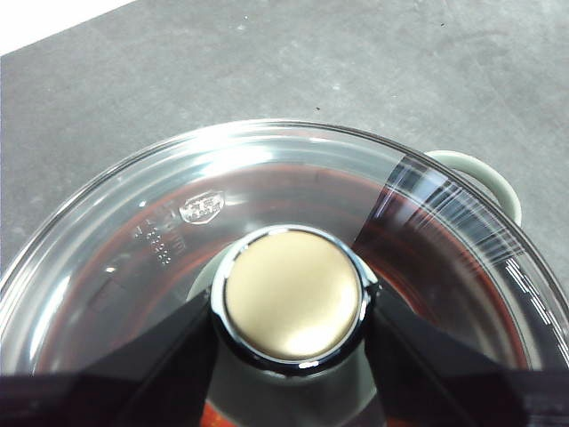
Of the two, pixel <191, 103> and pixel <377, 263>, the farther is pixel <191, 103>.
Of pixel <308, 166> and pixel <484, 397>, the one nearer the lens is pixel <484, 397>.
In the real scene, pixel <194, 14> and pixel <308, 166> are separated by 16 in, point to point.
The estimated depth of pixel <194, 14> from the camera is 20 in.
From the lens, pixel <244, 81> is about 18 in away.
A straight line from pixel <484, 397> to pixel <244, 81> would be 17 in long.
